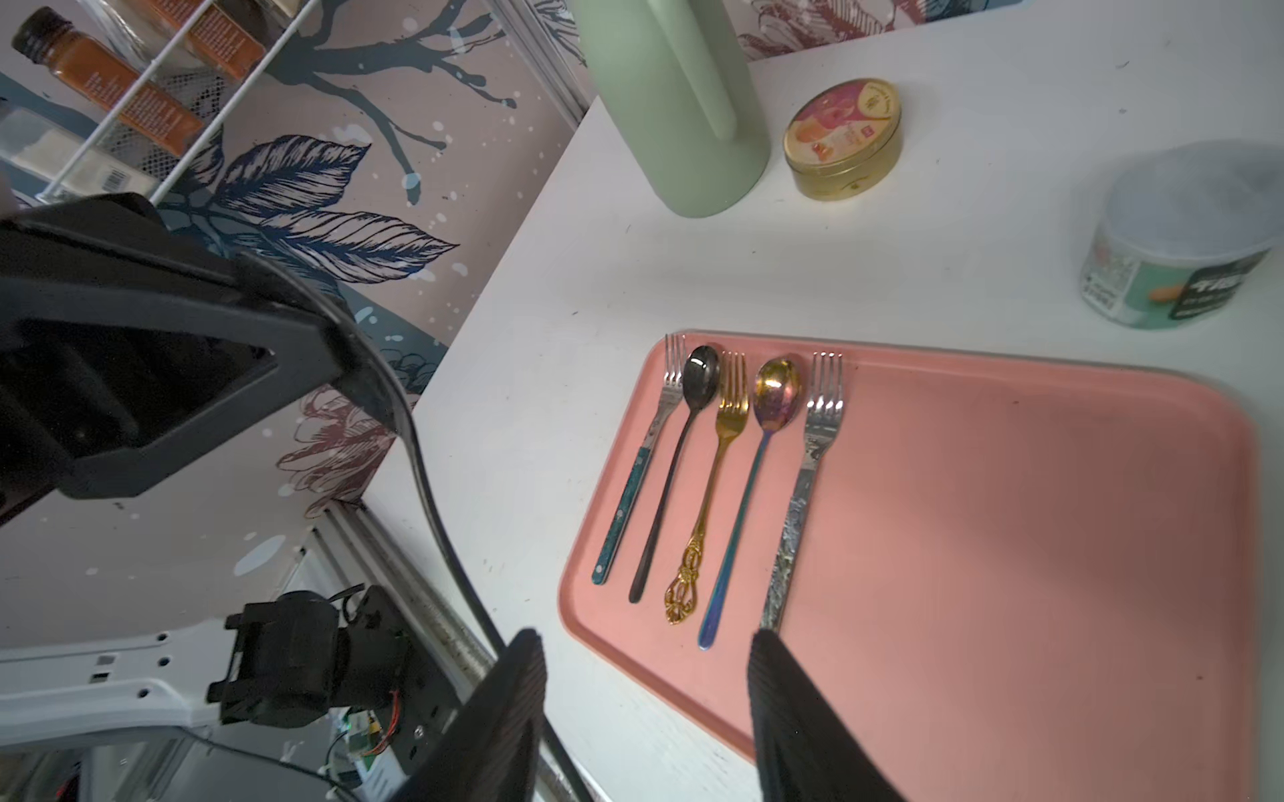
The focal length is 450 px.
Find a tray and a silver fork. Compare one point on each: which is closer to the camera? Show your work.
Tray: at (1018, 625), depth ~ 24.4 cm
Silver fork: at (826, 363), depth ~ 35.7 cm
Comparison: 24.4 < 35.7
Answer: tray
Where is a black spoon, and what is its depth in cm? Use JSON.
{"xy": [702, 363], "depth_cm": 40.5}
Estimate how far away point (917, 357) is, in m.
0.33
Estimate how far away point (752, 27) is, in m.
0.56
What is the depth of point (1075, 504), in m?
0.25
